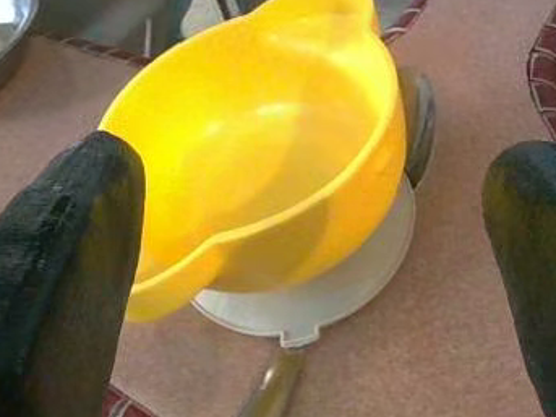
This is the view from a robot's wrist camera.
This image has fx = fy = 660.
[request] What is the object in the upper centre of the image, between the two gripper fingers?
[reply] It is a yellow bowl with a pouring spout.
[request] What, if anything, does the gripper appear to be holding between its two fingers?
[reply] Nothing; the fingers are open.
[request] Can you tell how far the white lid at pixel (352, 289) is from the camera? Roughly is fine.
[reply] 227 mm
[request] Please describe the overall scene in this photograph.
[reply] A yellow bowl rests above a flat, round white item on a pinkish-tan surface, with the handle of a utensil visible below them. Two dark gripper fingers extend into view from the left and right sides. Part of a metallic object and some dark red patterned edging are visible near the borders of the image.
